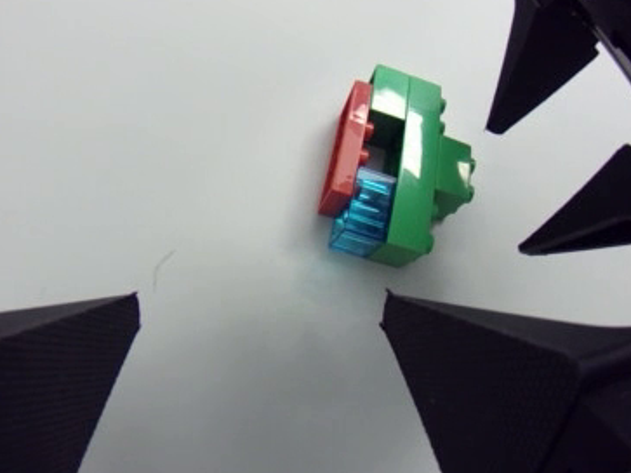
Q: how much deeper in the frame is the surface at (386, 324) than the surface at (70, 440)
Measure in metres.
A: About 0.053 m
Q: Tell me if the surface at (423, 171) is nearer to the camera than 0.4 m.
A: Yes
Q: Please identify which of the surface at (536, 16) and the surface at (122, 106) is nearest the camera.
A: The surface at (536, 16)
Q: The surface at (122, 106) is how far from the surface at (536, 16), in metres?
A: About 0.220 m
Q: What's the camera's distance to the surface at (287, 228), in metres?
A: About 0.193 m
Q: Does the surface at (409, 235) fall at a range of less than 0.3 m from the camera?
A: Yes
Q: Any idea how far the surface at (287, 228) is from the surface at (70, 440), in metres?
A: About 0.142 m
